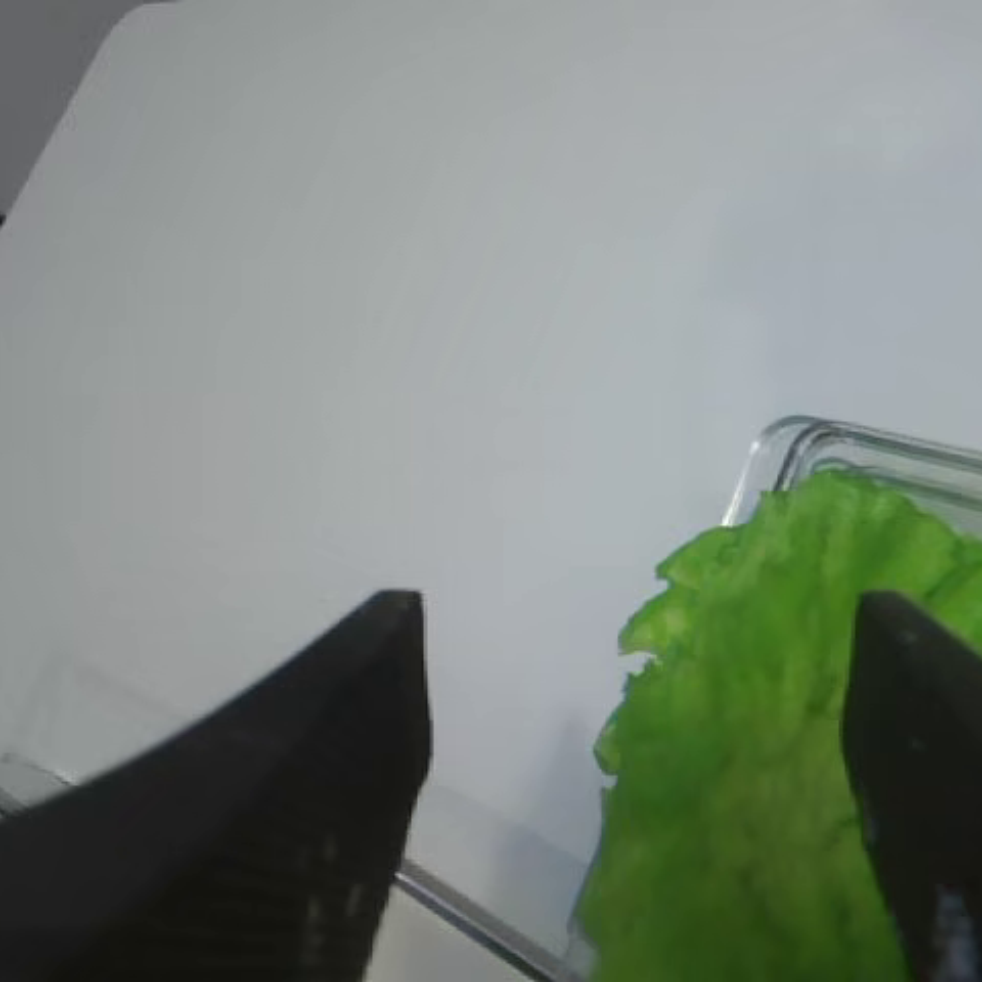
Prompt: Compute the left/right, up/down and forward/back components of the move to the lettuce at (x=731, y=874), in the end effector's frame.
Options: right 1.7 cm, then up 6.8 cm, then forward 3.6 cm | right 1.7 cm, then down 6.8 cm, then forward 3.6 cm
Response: right 1.7 cm, then down 6.8 cm, then forward 3.6 cm

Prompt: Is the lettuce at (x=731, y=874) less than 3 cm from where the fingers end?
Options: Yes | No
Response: No

